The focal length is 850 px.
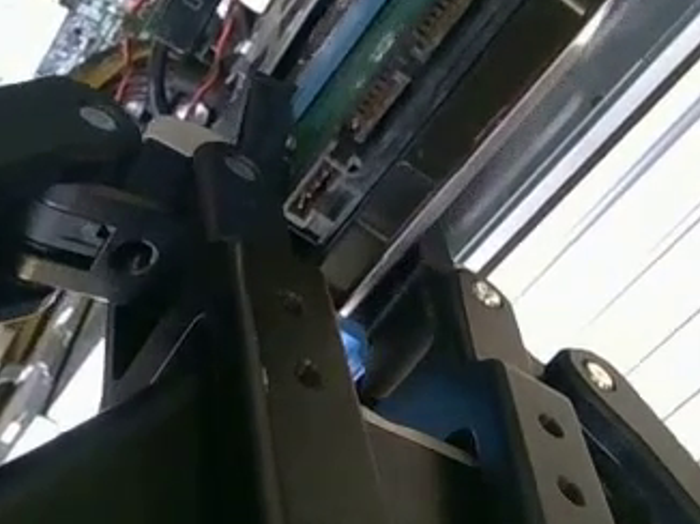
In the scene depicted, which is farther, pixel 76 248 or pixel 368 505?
pixel 76 248

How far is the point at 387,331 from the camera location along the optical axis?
14.0 centimetres

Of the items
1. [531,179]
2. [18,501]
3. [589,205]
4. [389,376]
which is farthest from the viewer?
[589,205]

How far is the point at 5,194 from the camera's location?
0.314 feet

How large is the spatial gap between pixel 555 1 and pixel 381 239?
1.94 inches

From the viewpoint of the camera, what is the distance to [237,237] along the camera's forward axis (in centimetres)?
10.5

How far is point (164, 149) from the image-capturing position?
0.120 meters

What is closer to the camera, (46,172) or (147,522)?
(147,522)

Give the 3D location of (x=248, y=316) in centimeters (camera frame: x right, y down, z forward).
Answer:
(-1.1, 0.6, 9.0)

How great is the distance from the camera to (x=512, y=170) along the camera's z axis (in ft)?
0.724

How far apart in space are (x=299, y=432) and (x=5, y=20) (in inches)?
11.83

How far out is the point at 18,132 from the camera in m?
0.099

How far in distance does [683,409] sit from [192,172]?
1.354 ft

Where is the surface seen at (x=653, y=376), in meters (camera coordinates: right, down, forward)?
(0.156, 0.058, 0.455)

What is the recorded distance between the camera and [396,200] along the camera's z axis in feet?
0.488

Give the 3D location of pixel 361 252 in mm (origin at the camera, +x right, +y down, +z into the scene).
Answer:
(2, -2, 152)

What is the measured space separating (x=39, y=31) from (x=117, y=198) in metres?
0.253

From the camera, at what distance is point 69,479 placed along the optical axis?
0.073 m

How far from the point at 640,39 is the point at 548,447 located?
14.0 cm

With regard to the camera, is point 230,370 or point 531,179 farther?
point 531,179

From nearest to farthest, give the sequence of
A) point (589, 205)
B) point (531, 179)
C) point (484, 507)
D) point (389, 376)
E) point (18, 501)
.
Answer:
point (18, 501) → point (484, 507) → point (389, 376) → point (531, 179) → point (589, 205)

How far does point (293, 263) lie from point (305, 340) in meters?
0.015

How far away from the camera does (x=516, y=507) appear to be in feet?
0.294
